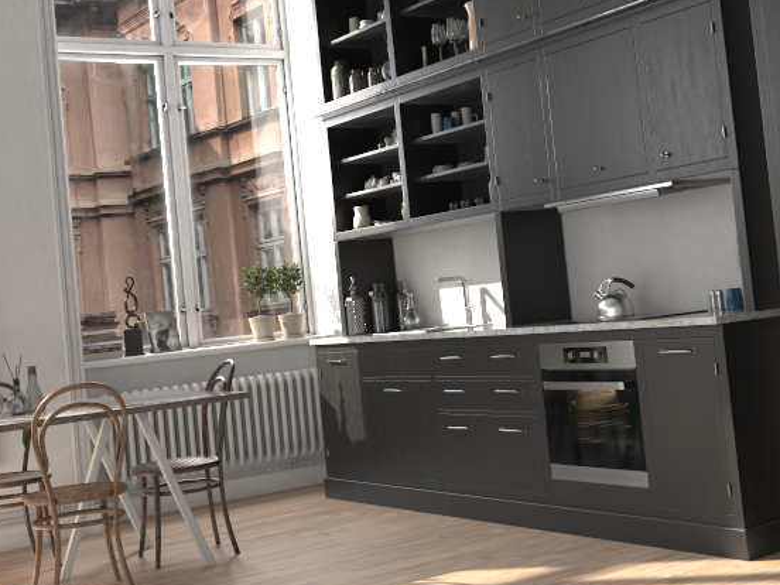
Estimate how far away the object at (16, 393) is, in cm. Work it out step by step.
Endpoints: (4, 353), (12, 415)
True size ≈ 28.7 cm
Apparent size = √((12 - 4)² + (415 - 353)²) = 63 px
Focal length ≈ 1250 px
Distance from the camera = focal length × true size / apparent size = 1250 × 28.7 / 63 = 569.4 cm
